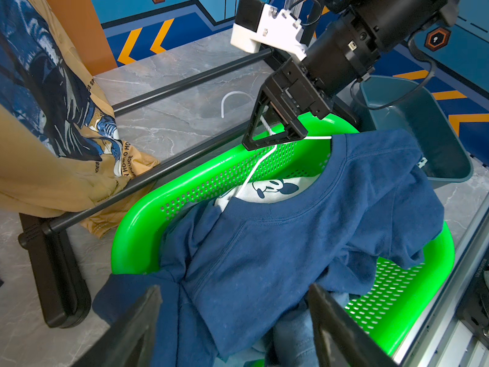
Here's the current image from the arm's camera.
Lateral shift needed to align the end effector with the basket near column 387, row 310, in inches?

6.5 to the right

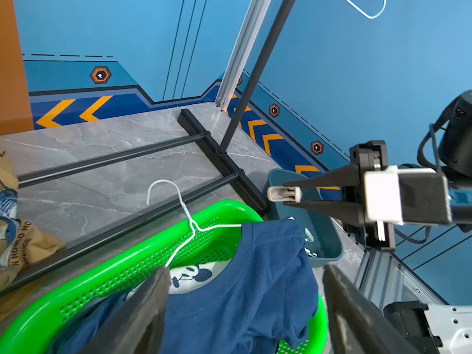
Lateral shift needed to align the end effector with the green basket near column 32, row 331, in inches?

8.8 to the left

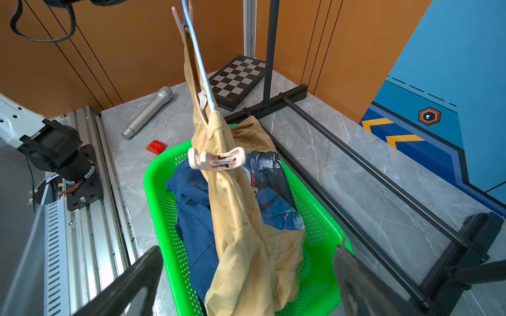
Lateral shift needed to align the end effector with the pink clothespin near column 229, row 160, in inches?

0.7 to the left

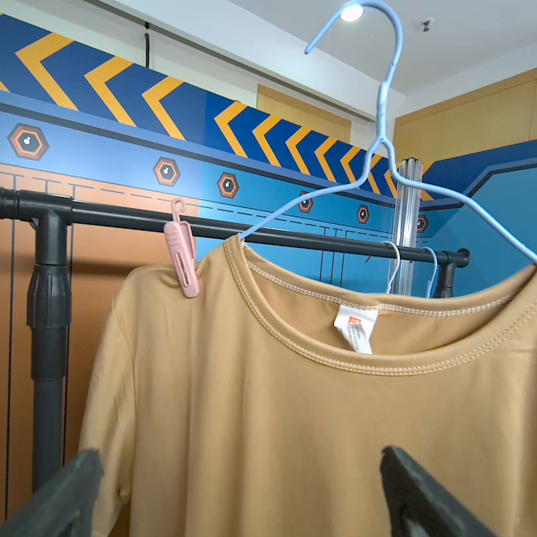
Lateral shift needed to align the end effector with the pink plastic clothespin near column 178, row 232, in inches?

2.1 to the left

